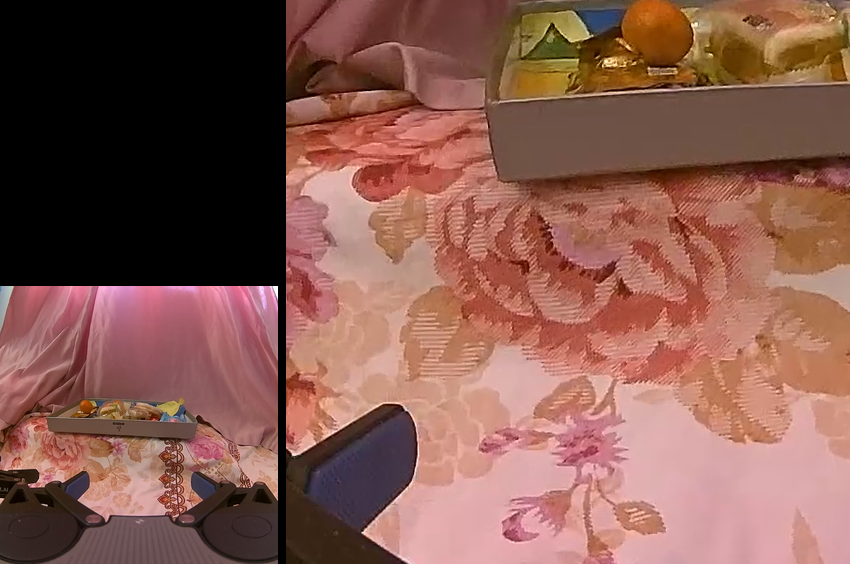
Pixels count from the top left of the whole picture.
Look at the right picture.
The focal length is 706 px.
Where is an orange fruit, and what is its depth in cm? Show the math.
Location: (656, 29)
Opposite edges: (634, 2), (682, 59)
Size in the image = √((682 - 634)² + (59 - 2)²) = 75 px
True size ≈ 3.7 cm
Distance = focal length × true size / size in the image = 706 × 3.7 / 75 = 34.8 cm
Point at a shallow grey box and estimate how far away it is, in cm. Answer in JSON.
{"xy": [814, 130], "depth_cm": 29.4}
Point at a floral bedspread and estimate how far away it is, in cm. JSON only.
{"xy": [617, 290], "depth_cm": 30.5}
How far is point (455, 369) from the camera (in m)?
0.287
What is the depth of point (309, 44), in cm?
35.3
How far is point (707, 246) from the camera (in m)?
0.306
